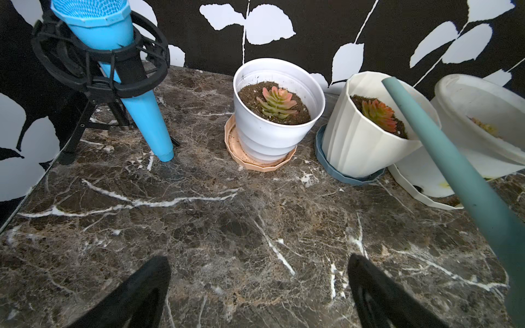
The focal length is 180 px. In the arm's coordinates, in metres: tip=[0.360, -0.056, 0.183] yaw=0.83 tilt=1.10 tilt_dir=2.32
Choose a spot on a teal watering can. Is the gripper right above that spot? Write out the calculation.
Teal watering can: pixel (471, 193)
Spot straight below the gripper: (238, 285)
Offset right in the picture ≈ 0.173 m
Offset up in the picture ≈ 0.049 m
Picture right, in the arm's axes = (cos(yaw), sin(yaw)) = (cos(0.83), sin(0.83)) = (0.675, 0.738)
Picture up, in the arm's axes = (-sin(yaw), cos(yaw)) = (-0.738, 0.675)
Move = offset right × picture right + offset up × picture up = 0.173 × (0.675, 0.738) + 0.049 × (-0.738, 0.675) = (0.081, 0.161) m
Goal = tip + move = (0.360, -0.056) + (0.081, 0.161) = (0.441, 0.105) m
Length of the move = √(0.081² + 0.161²) = 0.180 m
Lined up (within 0.02 m)? 0.180 ≥ 0.02, so no
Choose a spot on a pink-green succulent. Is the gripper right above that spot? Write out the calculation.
Pink-green succulent: pixel (279, 104)
Spot straight below the gripper: (238, 285)
Offset right in the picture ≈ 0.043 m
Offset up in the picture ≈ 0.203 m
Picture right, in the arm's axes = (cos(yaw), sin(yaw)) = (cos(0.83), sin(0.83)) = (0.675, 0.738)
Picture up, in the arm's axes = (-sin(yaw), cos(yaw)) = (-0.738, 0.675)
Move = offset right × picture right + offset up × picture up = 0.043 × (0.675, 0.738) + 0.203 × (-0.738, 0.675) = (-0.121, 0.169) m
Goal = tip + move = (0.360, -0.056) + (-0.121, 0.169) = (0.239, 0.113) m
Length of the move = √((-0.121)² + 0.169²) = 0.208 m
Lined up (within 0.02 m)? 0.208 ≥ 0.02, so no
